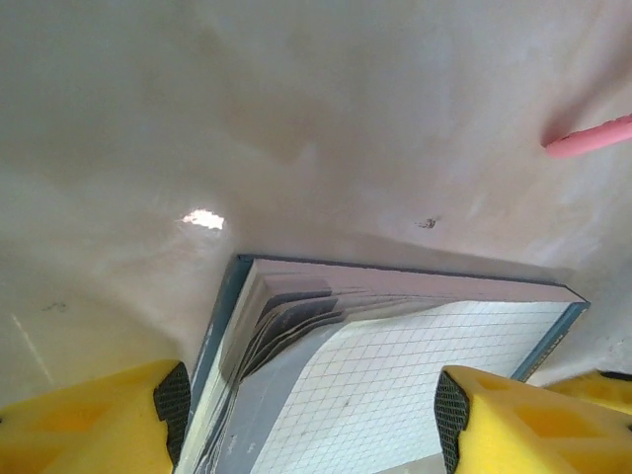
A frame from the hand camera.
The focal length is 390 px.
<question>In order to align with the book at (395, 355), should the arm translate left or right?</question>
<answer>right</answer>
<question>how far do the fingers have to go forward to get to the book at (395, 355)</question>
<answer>roughly 0.017 m</answer>
